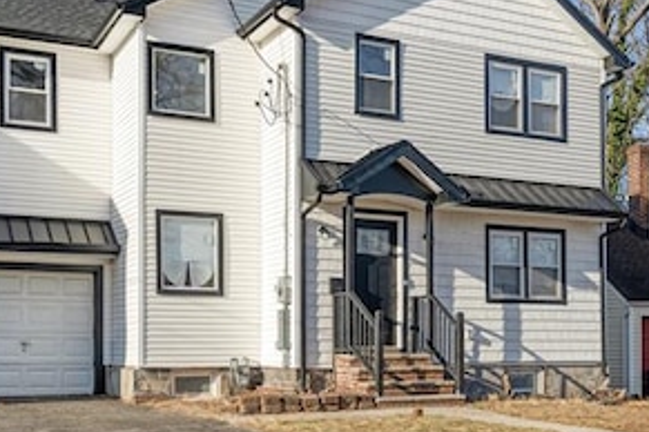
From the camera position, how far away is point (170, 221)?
59.4ft

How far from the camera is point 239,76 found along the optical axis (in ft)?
61.9

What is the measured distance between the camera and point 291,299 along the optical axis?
17640mm

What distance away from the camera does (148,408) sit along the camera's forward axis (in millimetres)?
16267

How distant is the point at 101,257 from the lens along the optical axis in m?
19.0

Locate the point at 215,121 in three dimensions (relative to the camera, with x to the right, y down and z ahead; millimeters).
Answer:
(-1771, -1542, 18515)

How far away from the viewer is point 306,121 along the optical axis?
1796 centimetres

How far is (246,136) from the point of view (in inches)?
741

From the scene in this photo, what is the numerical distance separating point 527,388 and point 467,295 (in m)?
2.08

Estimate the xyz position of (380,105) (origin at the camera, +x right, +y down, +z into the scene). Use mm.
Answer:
(924, -1832, 18813)

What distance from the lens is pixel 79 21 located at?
20.0m

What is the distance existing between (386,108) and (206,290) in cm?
421

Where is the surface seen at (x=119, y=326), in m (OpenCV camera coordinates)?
(-3.33, 1.79, 18.81)

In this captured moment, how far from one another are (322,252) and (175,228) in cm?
237

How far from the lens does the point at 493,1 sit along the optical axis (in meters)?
20.0

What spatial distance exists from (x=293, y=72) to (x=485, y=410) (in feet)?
19.7

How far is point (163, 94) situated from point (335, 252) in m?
3.73

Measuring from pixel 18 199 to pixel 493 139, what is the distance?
26.5ft
